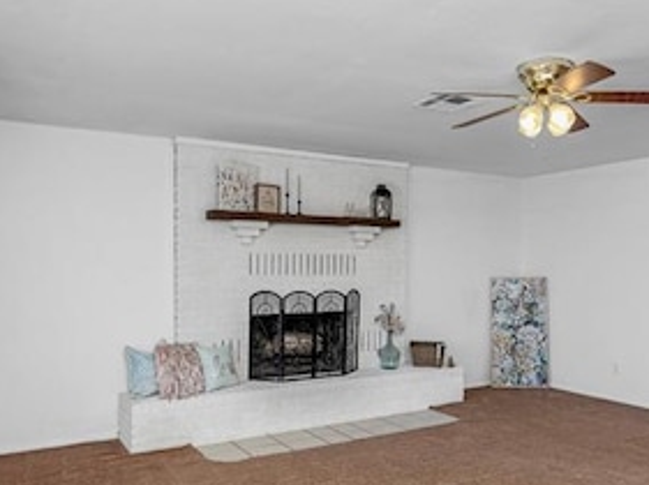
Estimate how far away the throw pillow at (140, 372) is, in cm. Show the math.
Edge pixels: (137, 348), (141, 398)
Real span ~ 38.6 cm
Apparent span = sqrt((141 - 137)**2 + (398 - 348)**2) = 50 px
Focal length ~ 650 px
Distance = focal length * real span / apparent span = 650 * 38.6 / 50 = 501.8 cm
